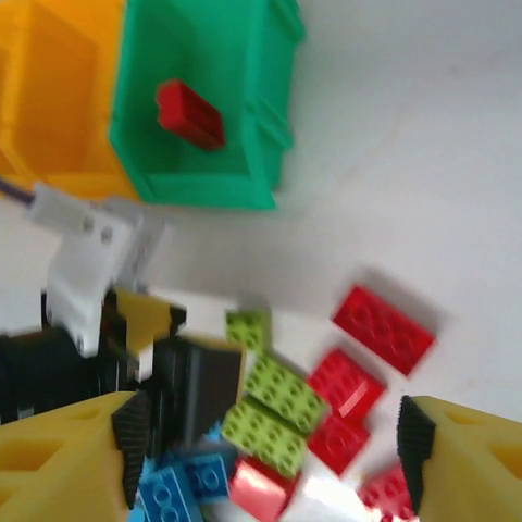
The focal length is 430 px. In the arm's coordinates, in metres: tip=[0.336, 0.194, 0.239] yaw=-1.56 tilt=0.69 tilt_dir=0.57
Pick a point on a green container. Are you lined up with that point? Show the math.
Green container: at (230, 48)
Where the gripper would land if lowered straight down: (396, 343)
Offset right in the picture ≈ -0.135 m
Offset up in the picture ≈ 0.245 m
Picture right, in the arm's axes = (cos(yaw), sin(yaw)) = (cos(-1.56), sin(-1.56)) = (0.011, -1.000)
Picture up, in the arm's axes = (-sin(yaw), cos(yaw)) = (1.000, 0.011)
Move = offset right · picture right + offset up · picture up = -0.135 · (0.011, -1.000) + 0.245 · (1.000, 0.011) = (0.244, 0.138) m
Goal = tip + move = (0.336, 0.194) + (0.244, 0.138) = (0.580, 0.332) m
Length of the move = √(0.244² + 0.138²) = 0.280 m
Lined up (within 0.02 m)? 0.280 ≥ 0.02, so no
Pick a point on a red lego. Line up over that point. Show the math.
Red lego: at (364, 315)
Where the gripper would land if lowered straight down: (396, 343)
Offset right in the picture ≈ -0.021 m
Offset up in the picture ≈ 0.018 m
Picture right, in the arm's axes = (cos(yaw), sin(yaw)) = (cos(-1.56), sin(-1.56)) = (0.011, -1.000)
Picture up, in the arm's axes = (-sin(yaw), cos(yaw)) = (1.000, 0.011)
Move = offset right · picture right + offset up · picture up = -0.021 · (0.011, -1.000) + 0.018 · (1.000, 0.011) = (0.018, 0.021) m
Goal = tip + move = (0.336, 0.194) + (0.018, 0.021) = (0.354, 0.215) m
Length of the move = √(0.018² + 0.021²) = 0.028 m
Lined up to begin with (within 0.02 m)? 0.028 ≥ 0.02, so no
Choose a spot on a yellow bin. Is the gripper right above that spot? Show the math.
Yellow bin: at (28, 70)
Where the gripper would land if lowered straight down: (396, 343)
Offset right in the picture ≈ -0.300 m
Offset up in the picture ≈ 0.228 m
Picture right, in the arm's axes = (cos(yaw), sin(yaw)) = (cos(-1.56), sin(-1.56)) = (0.011, -1.000)
Picture up, in the arm's axes = (-sin(yaw), cos(yaw)) = (1.000, 0.011)
Move = offset right · picture right + offset up · picture up = -0.300 · (0.011, -1.000) + 0.228 · (1.000, 0.011) = (0.225, 0.303) m
Goal = tip + move = (0.336, 0.194) + (0.225, 0.303) = (0.561, 0.497) m
Length of the move = √(0.225² + 0.303²) = 0.377 m
Lined up (within 0.02 m)? 0.377 ≥ 0.02, so no
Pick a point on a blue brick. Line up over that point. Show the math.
Blue brick: at (166, 494)
Where the gripper would land if lowered straight down: (396, 343)
Offset right in the picture ≈ -0.166 m
Offset up in the picture ≈ -0.117 m
Picture right, in the arm's axes = (cos(yaw), sin(yaw)) = (cos(-1.56), sin(-1.56)) = (0.011, -1.000)
Picture up, in the arm's axes = (-sin(yaw), cos(yaw)) = (1.000, 0.011)
Move = offset right · picture right + offset up · picture up = -0.166 · (0.011, -1.000) + (-0.117) · (1.000, 0.011) = (-0.119, 0.165) m
Goal = tip + move = (0.336, 0.194) + (-0.119, 0.165) = (0.217, 0.359) m
Length of the move = √((-0.119)² + 0.165²) = 0.203 m
Lined up to begin with (within 0.02 m)? 0.203 ≥ 0.02, so no
